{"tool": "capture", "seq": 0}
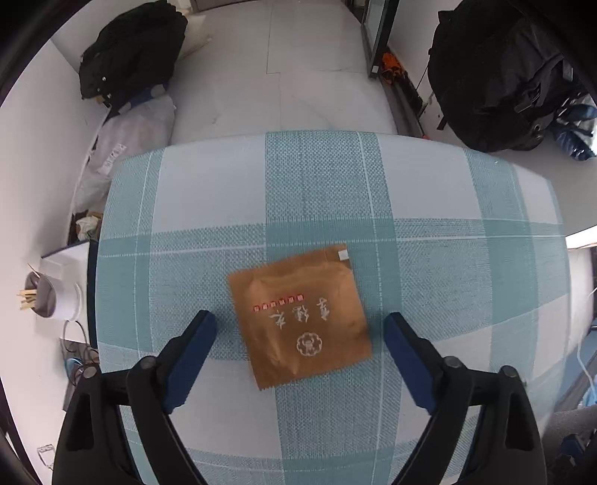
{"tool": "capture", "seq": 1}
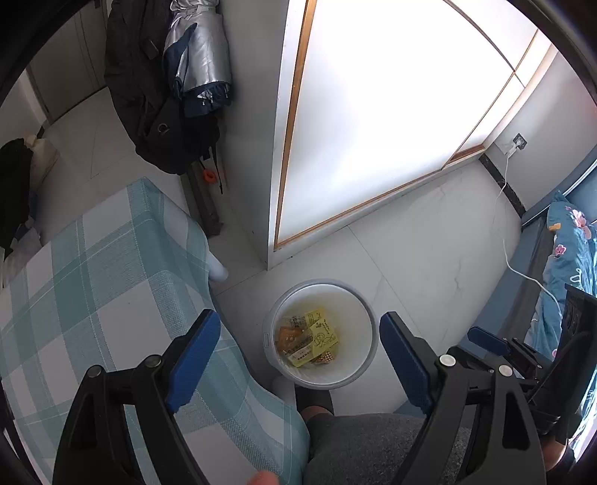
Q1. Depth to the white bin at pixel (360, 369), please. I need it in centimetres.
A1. About 35.1 cm from the camera.

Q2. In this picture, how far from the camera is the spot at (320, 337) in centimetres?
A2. I'd say 52.0 cm.

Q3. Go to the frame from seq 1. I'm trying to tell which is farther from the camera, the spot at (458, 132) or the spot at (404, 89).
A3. The spot at (458, 132) lies farther out.

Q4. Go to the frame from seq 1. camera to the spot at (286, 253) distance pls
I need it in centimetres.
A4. Around 60.9 cm.

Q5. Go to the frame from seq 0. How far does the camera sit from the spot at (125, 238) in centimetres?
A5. 12.4 cm, roughly.

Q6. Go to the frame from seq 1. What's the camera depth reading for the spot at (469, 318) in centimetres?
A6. The spot at (469, 318) sits about 66.6 cm away.

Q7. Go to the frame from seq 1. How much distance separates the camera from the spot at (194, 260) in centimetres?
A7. It's about 33.8 cm away.

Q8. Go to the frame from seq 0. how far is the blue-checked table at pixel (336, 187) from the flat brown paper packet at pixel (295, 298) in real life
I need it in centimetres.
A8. I get 6.6 cm.

